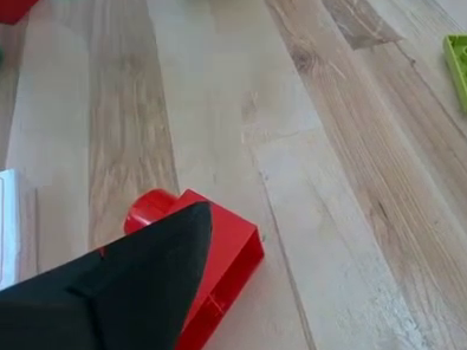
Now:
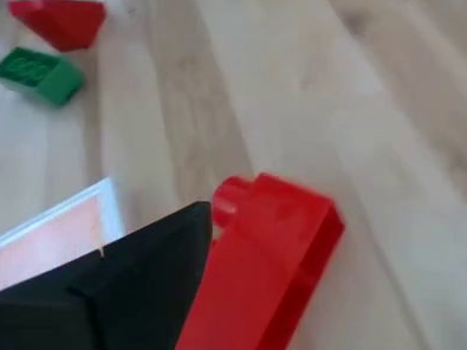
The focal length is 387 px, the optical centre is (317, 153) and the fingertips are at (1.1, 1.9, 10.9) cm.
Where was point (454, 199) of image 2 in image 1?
[371, 243]
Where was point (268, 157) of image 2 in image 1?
[195, 176]
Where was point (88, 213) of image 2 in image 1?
out of view
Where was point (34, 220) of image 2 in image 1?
out of view
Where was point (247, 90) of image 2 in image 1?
[186, 104]
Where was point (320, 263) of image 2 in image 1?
[234, 290]
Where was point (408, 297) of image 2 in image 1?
[315, 333]
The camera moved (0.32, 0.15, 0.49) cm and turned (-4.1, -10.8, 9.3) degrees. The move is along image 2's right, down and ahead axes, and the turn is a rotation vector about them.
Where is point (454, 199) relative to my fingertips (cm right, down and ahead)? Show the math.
Match in image 1: (371, 243)
Lens distortion: small
Corrected for the turn = (371, 243) rotated by (4.1, 10.8, -9.3) degrees = (459, 202)
Parallax in x = 459 - 454 = 5 px, too small to triangulate
Depth ~ 17.7 cm
Right of the camera = (x - centre x) * depth / focal length = (454 - 317) * 17.7 / 387 = 6.3 cm
Down from the camera = (y - centre y) * depth / focal length = (199 - 153) * 17.7 / 387 = 2.1 cm
From the fingertips = (right, down, depth) - fingertips = (6.3, 2.1, 17.7) - (1.1, 1.9, 10.9) = (5.2, 0.2, 6.8) cm
Between the fingers? no
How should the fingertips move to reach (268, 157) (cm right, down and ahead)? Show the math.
Match in image 1: (195, 176)
Lens distortion: small
Corrected for the turn = (195, 176) rotated by (4.1, 10.8, -9.3) degrees = (274, 161)
Parallax in x = 274 - 268 = 6 px, too small to triangulate
Depth ~ 21.5 cm
Right of the camera = (x - centre x) * depth / focal length = (268 - 317) * 21.5 / 387 = -2.7 cm
Down from the camera = (y - centre y) * depth / focal length = (157 - 153) * 21.5 / 387 = 0.2 cm
From the fingertips = (right, down, depth) - fingertips = (-2.7, 0.2, 21.5) - (1.1, 1.9, 10.9) = (-3.8, -1.7, 10.6) cm
Between the fingers? no
